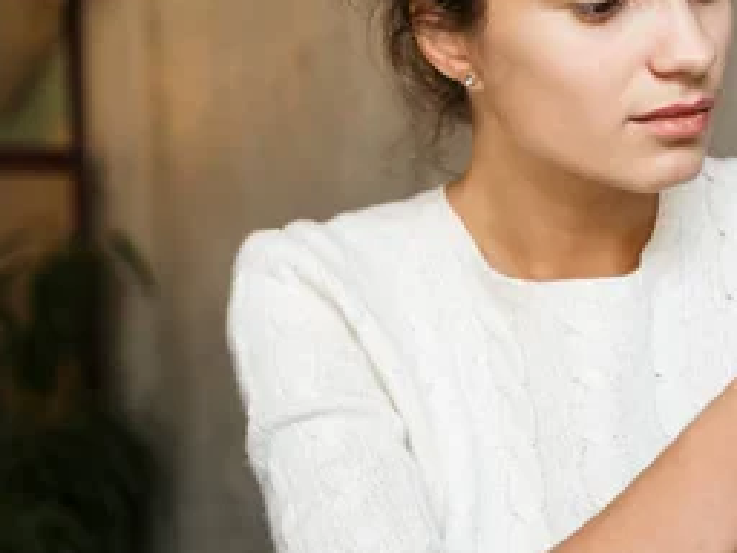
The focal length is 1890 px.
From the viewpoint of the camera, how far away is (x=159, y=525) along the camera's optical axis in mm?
5504

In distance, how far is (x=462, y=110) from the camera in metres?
1.84

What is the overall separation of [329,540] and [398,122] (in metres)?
2.59

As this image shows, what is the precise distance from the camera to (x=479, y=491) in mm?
1509

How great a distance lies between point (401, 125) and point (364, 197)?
1.03ft

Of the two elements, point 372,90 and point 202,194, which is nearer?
point 372,90

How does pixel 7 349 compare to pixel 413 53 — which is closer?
pixel 413 53

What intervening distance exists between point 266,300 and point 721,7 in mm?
428

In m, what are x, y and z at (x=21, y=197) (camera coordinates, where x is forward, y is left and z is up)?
(6.12, 1.12, 0.26)

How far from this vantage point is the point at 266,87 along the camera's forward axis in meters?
4.74

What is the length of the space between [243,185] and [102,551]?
45.3 inches

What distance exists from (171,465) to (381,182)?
170 cm

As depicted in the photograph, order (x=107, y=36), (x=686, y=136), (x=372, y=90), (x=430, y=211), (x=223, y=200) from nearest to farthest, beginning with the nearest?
(x=686, y=136) → (x=430, y=211) → (x=372, y=90) → (x=223, y=200) → (x=107, y=36)

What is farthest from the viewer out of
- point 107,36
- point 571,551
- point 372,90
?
point 107,36

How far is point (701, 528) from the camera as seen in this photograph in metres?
1.06

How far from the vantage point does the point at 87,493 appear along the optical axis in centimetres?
526

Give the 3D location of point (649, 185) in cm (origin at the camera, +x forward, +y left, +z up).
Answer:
(144, -21, 7)

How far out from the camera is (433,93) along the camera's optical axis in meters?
1.85

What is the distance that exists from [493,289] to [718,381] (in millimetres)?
208

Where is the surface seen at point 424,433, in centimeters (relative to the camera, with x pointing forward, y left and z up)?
(153, -5, -13)

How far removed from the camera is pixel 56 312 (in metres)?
5.51

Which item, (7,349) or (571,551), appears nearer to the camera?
(571,551)

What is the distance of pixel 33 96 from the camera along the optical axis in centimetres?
621
